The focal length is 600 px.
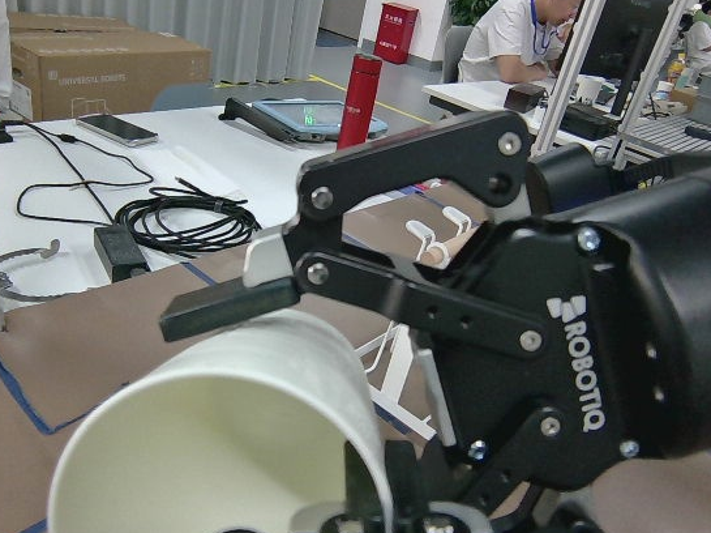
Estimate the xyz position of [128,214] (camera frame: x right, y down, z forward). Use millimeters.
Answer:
(-346, -78, 913)

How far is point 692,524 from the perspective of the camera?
529mm

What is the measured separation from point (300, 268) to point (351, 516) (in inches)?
2.39

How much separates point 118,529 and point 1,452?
348mm

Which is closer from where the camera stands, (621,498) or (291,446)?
(291,446)

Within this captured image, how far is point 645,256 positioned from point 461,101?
1996 mm

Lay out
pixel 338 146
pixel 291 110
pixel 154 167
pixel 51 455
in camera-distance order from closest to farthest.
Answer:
pixel 51 455
pixel 154 167
pixel 338 146
pixel 291 110

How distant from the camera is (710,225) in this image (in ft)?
0.49

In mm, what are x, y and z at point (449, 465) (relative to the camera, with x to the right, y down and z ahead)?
(27, 58, 177)

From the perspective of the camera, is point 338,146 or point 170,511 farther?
point 338,146

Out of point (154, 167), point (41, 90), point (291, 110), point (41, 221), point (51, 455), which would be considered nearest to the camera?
point (51, 455)

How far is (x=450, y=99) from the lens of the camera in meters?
2.07

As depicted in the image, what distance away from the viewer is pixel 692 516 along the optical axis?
53.6cm

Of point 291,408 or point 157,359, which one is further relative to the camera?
point 157,359

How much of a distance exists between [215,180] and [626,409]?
1.02m

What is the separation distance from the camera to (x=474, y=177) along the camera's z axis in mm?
154

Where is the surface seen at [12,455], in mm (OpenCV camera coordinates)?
(-255, 140, 445)

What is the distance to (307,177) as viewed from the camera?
147 mm

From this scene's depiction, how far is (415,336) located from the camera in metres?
0.17

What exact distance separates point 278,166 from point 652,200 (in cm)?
112.4

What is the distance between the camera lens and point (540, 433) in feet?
0.53

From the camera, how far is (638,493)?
0.55 metres

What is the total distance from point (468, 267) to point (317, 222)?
0.04 m
